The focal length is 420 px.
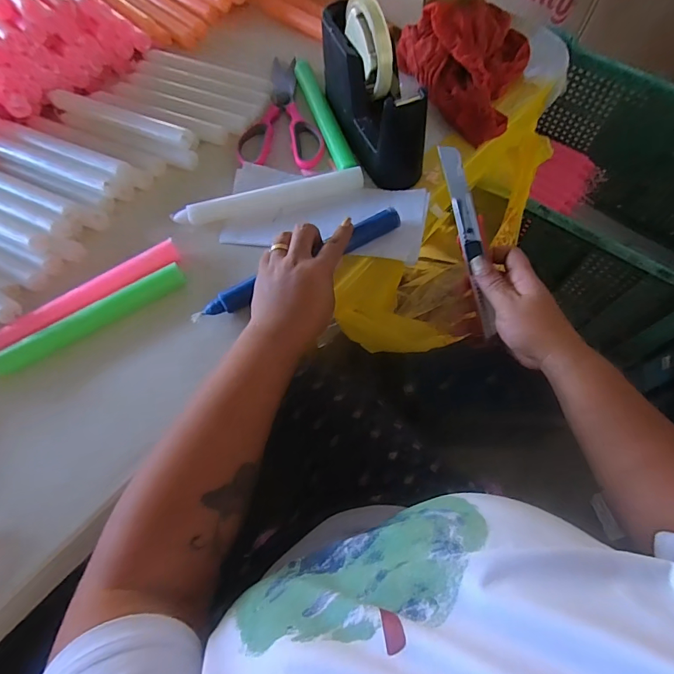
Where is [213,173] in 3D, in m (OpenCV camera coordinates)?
(-0.152, -0.203, 0.529)

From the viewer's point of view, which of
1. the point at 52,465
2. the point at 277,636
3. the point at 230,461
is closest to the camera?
the point at 277,636

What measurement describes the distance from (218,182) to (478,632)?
520mm

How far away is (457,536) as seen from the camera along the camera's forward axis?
0.793 feet

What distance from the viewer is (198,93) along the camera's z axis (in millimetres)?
554

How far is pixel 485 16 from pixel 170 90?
16.90 inches

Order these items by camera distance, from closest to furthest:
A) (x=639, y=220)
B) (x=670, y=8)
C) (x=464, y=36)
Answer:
(x=464, y=36) → (x=639, y=220) → (x=670, y=8)

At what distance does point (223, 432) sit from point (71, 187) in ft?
1.20

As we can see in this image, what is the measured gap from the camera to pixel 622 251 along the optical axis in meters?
0.57

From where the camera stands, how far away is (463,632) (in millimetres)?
189

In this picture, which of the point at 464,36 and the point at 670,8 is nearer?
the point at 464,36

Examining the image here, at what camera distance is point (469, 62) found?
1.702ft

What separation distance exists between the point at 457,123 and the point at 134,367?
455 mm

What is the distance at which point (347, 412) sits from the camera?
0.53 meters

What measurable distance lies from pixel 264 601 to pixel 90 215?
17.37 inches

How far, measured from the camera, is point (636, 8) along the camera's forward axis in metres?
1.17

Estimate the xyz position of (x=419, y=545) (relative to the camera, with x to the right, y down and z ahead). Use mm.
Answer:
(49, 124, 245)

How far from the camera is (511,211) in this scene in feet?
1.88

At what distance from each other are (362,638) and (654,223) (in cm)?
103.7

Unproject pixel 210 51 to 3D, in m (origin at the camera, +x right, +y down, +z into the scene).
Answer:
(-0.182, -0.414, 0.617)

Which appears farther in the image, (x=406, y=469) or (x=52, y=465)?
(x=406, y=469)

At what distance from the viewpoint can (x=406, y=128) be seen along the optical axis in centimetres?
41.8

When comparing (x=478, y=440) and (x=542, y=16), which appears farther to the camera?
(x=542, y=16)
